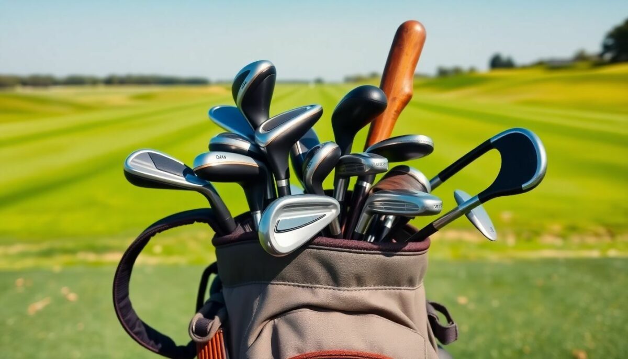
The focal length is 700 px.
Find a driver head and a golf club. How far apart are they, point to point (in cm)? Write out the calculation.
Driver head: pixel (285, 139), depth ≈ 79.7 cm
Golf club: pixel (508, 176), depth ≈ 79.5 cm
Gap across the image ≈ 25.6 cm
Depth gap = 79.7 - 79.5 = 0.2 cm
Distance = √(gap across the image² + depth gap²) = √(25.6² + 0.2²) = 25.6 cm
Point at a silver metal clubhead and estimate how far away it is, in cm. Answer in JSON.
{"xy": [396, 207], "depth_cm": 77.4}
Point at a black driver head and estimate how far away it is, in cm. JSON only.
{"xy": [356, 113], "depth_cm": 82.6}
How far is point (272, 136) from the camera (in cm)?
78.2
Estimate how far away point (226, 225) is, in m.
0.83
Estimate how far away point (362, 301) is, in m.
0.80
